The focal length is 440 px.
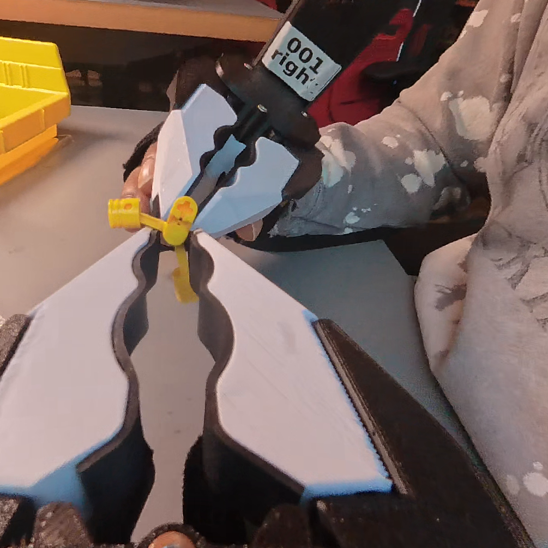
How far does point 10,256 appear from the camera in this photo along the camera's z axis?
0.996 feet

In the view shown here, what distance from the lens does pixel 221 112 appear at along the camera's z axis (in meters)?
0.213

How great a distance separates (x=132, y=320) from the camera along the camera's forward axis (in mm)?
95

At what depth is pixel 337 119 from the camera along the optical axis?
1.100 meters

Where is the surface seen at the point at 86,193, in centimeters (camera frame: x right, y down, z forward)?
(-18.9, -8.0, 40.8)

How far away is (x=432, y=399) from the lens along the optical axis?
0.926 feet

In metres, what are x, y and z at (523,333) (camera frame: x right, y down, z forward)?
(0.118, 0.030, 0.252)

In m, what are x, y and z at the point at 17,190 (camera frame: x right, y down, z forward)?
(-0.252, -0.082, 0.386)

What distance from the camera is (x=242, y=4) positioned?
0.774 m

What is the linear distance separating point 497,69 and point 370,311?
0.632 feet

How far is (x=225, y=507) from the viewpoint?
0.195 metres

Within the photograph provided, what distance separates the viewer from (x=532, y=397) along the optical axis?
0.770ft

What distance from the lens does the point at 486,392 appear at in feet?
0.831
